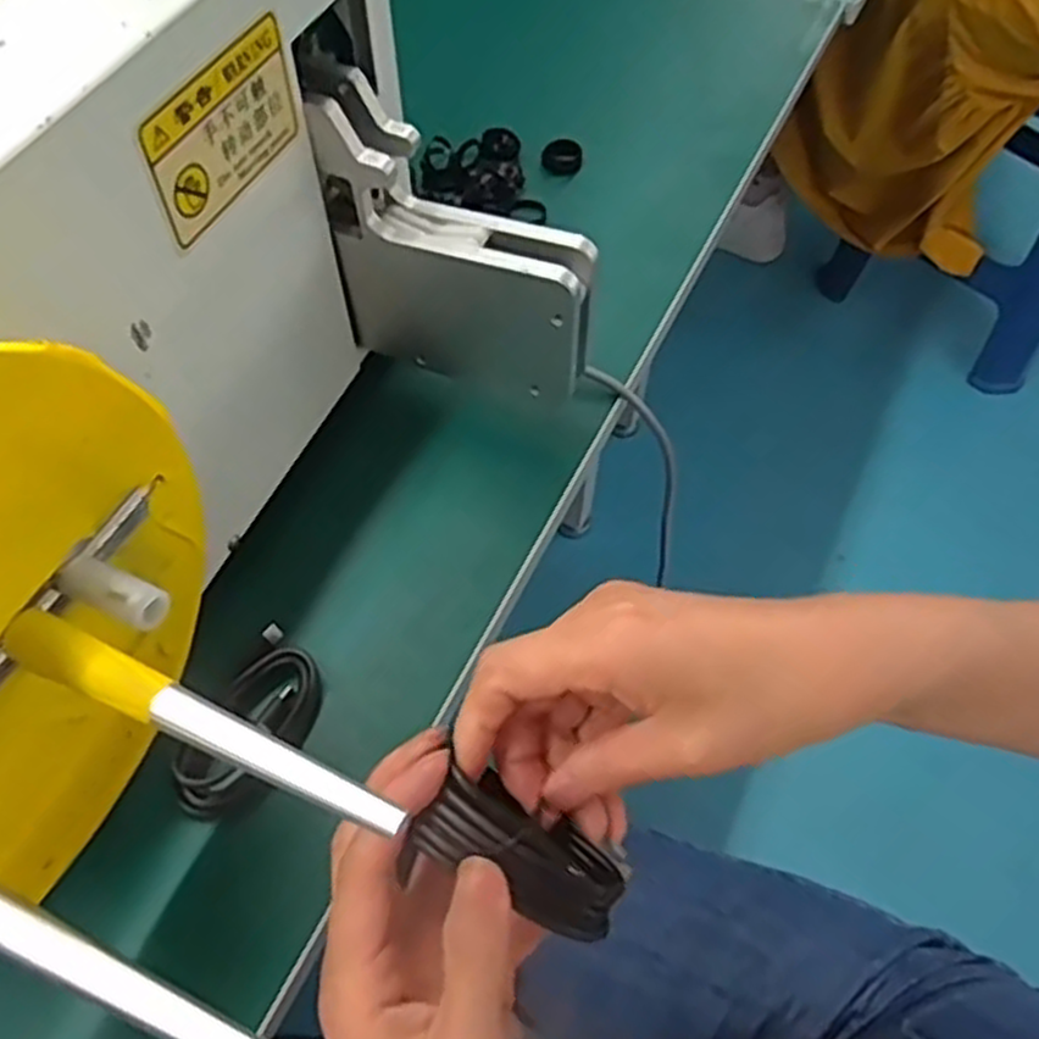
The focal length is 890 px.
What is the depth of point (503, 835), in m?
0.26
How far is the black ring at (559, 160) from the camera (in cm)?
61.3
